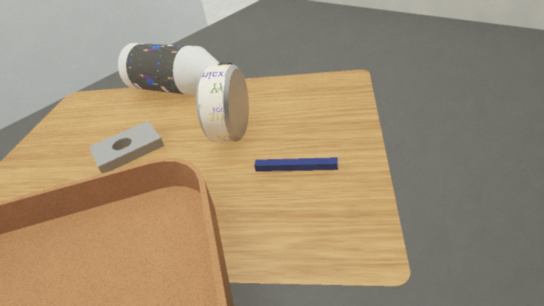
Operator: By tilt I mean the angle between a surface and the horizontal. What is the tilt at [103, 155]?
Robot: 0°.
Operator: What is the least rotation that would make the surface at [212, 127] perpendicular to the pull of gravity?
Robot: 87°.
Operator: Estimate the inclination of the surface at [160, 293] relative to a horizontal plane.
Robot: 0°.
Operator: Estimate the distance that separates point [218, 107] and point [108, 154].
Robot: 15.2 cm.
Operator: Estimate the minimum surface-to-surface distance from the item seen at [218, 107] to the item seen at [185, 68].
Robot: 3.2 cm.
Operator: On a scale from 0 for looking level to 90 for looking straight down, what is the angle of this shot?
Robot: 39°.
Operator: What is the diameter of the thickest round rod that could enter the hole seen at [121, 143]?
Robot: 2.3 cm.
